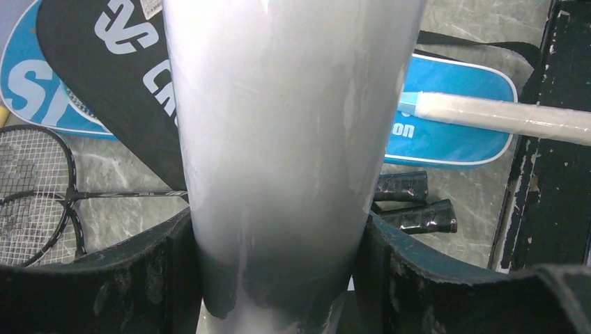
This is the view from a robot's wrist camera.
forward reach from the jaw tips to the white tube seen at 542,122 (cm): 10.8
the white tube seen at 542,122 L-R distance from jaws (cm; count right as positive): 21.1
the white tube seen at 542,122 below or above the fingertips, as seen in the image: above
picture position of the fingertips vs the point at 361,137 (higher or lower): lower
